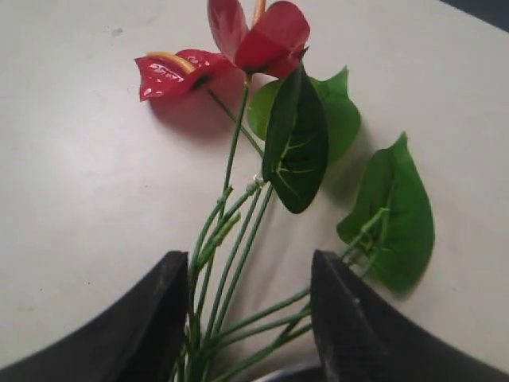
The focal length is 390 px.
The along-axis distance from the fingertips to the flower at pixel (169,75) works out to 21.4 cm.
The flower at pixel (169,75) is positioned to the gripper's left.
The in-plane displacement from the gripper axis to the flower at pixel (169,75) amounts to 6.3 cm left and 3.7 cm up.
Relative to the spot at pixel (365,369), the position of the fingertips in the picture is higher.
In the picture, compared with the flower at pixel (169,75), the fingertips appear lower.
